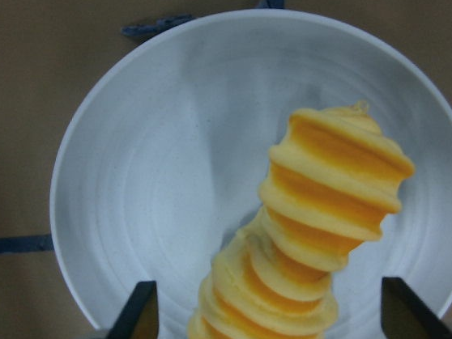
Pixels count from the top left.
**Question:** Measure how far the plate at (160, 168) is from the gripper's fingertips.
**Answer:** 0.082 meters

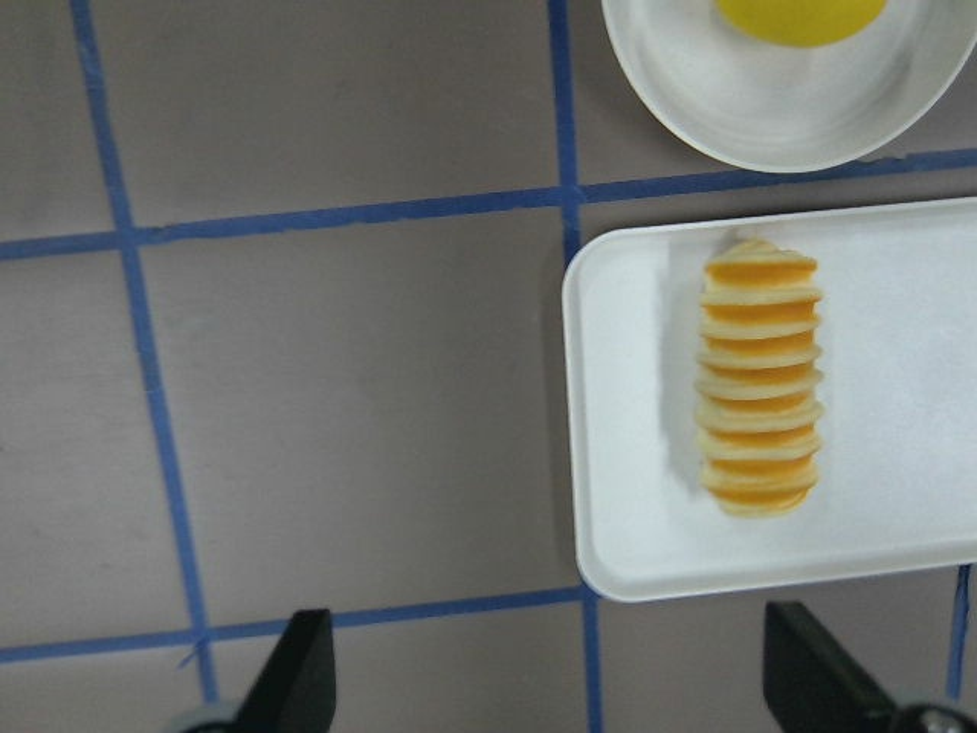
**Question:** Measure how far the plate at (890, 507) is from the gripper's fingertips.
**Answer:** 0.359 meters

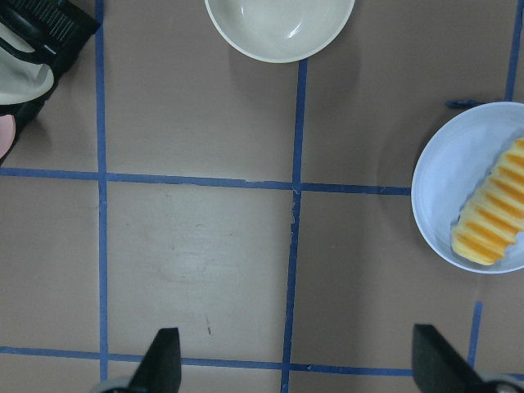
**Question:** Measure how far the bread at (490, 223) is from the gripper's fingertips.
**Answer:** 0.360 meters

